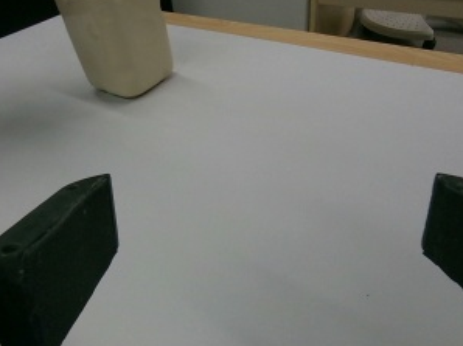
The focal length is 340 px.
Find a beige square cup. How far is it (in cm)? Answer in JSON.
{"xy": [109, 10], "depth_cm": 29.9}
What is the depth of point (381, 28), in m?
1.730
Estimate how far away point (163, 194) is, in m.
0.254
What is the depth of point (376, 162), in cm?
26.0
